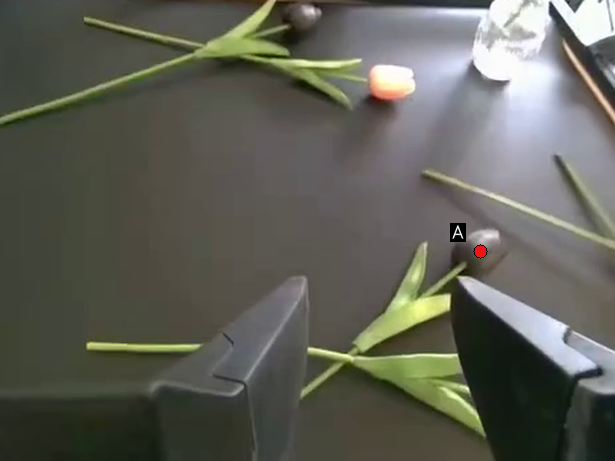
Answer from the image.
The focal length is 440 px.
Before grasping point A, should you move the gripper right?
yes

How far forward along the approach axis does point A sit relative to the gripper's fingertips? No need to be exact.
Only counting the approach direction, point A is forward of the fingertip plane by 0.22 m.

